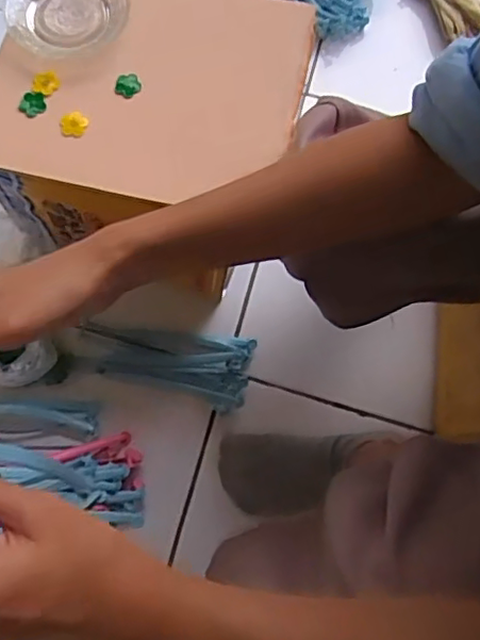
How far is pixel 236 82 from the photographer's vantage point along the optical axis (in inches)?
21.38

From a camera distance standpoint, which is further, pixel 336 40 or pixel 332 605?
pixel 336 40

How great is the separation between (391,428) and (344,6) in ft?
1.78

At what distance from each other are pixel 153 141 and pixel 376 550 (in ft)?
1.21

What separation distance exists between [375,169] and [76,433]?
1.605 ft

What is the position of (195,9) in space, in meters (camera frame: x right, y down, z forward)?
(-0.041, -0.288, 0.538)

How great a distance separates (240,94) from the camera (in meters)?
0.55

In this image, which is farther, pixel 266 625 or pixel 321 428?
pixel 321 428

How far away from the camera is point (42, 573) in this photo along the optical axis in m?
0.27

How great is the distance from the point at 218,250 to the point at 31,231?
1.307ft

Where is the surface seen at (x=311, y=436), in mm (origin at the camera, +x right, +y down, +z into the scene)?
(79, 125, 722)

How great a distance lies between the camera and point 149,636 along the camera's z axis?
283 millimetres

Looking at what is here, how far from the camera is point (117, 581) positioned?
27.8 centimetres

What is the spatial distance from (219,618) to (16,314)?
162mm

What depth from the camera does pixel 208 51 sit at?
52.5cm

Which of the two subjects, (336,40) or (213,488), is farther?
(336,40)

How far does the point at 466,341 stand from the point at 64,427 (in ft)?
1.44

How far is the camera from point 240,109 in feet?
1.81

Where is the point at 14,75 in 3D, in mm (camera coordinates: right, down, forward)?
(-200, -216, 516)

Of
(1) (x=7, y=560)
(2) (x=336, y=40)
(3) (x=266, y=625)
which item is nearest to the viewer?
(1) (x=7, y=560)

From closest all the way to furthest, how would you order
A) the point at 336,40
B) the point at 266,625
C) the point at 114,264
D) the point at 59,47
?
the point at 266,625 → the point at 114,264 → the point at 59,47 → the point at 336,40

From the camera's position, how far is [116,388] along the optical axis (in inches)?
27.99

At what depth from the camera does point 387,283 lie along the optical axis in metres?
0.45
